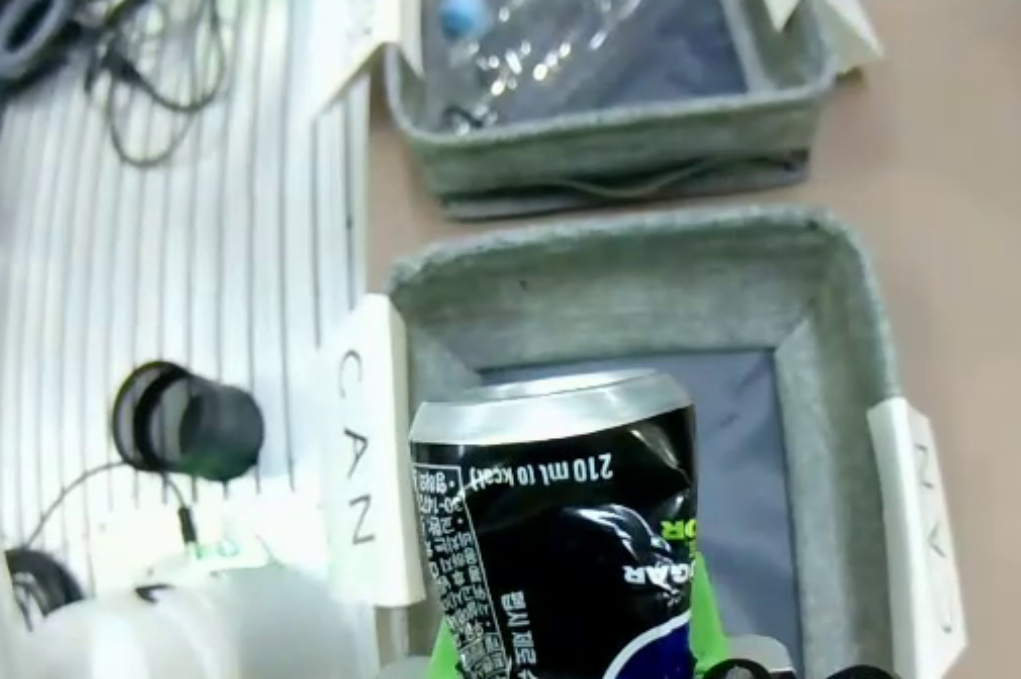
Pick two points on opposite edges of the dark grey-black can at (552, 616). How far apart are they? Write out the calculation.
Real span ≈ 4.3 cm
Opposite edges: (449, 631), (708, 595)
Apparent span = √((708 - 449)² + (631 - 595)²) = 261 px
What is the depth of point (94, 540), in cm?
56.8
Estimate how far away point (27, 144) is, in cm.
61.9
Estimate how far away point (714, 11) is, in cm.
41.6
